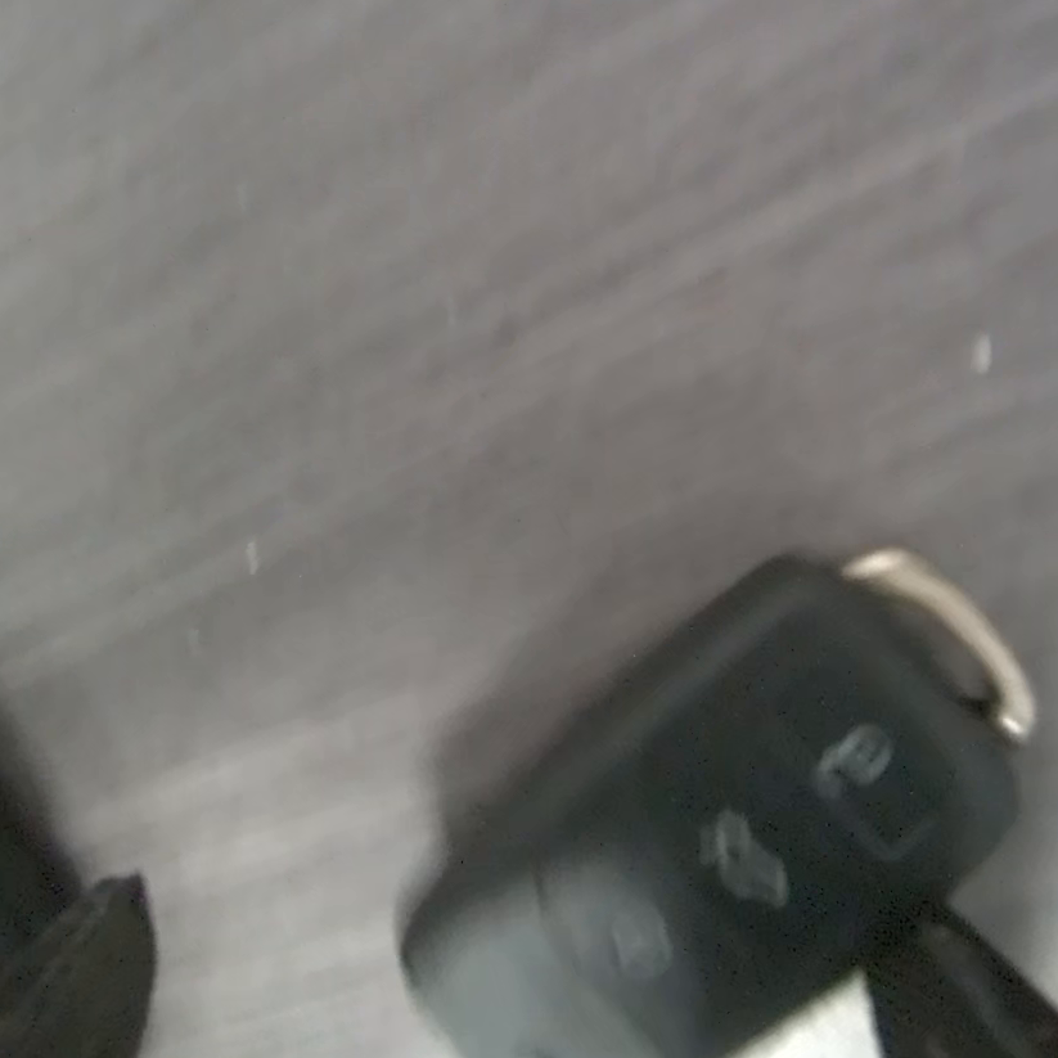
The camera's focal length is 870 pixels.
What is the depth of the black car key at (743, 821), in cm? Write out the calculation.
Real size ≈ 7.2 cm
Edges: (464, 1057), (983, 619)
Size in the image = sqrt((983 - 464)^2 + (1057 - 619)^2) = 679 px
Depth = focal length * real size / size in the image = 870 * 7.2 / 679 = 9.2 cm
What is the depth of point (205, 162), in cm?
11.0
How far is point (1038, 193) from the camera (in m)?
0.09
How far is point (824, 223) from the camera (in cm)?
9.3
